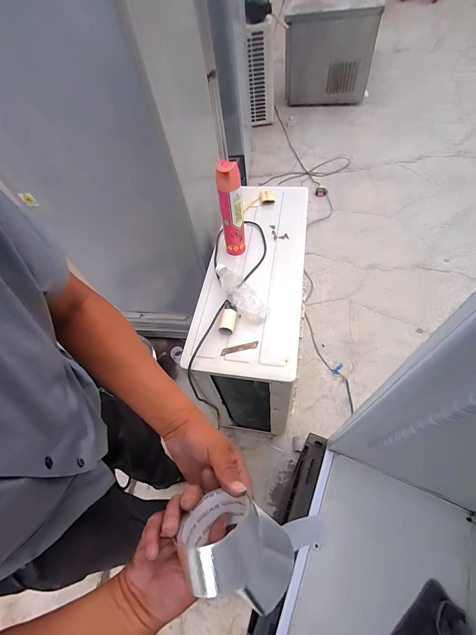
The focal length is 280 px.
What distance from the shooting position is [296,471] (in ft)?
3.158

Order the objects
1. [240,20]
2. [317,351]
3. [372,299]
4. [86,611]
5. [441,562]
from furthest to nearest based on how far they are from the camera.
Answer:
[240,20]
[372,299]
[317,351]
[441,562]
[86,611]

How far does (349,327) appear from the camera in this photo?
155.0 centimetres

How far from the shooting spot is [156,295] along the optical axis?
3.940 ft

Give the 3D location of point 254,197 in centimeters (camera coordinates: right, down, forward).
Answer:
(6.4, -46.2, 108.8)

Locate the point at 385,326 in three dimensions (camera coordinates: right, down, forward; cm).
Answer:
(80.6, 4.7, 153.7)

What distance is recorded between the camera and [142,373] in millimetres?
387

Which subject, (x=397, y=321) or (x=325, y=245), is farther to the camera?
(x=325, y=245)

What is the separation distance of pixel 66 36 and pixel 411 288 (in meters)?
1.803

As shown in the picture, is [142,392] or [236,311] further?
[236,311]

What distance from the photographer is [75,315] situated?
1.228ft

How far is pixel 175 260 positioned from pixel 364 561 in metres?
1.108

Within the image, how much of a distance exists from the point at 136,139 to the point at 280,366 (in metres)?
0.658

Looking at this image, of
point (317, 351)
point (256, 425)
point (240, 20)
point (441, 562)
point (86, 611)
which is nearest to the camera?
point (86, 611)

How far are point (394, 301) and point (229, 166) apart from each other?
133.4 cm

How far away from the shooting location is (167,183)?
775mm

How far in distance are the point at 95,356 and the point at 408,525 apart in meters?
0.973

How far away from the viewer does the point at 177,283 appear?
1126 millimetres

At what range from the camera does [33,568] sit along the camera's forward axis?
434 mm

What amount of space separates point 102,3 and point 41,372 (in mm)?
652

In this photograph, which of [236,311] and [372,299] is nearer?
[236,311]

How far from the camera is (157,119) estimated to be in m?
0.637

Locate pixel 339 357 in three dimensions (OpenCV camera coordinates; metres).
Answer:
(0.524, 0.207, 1.447)
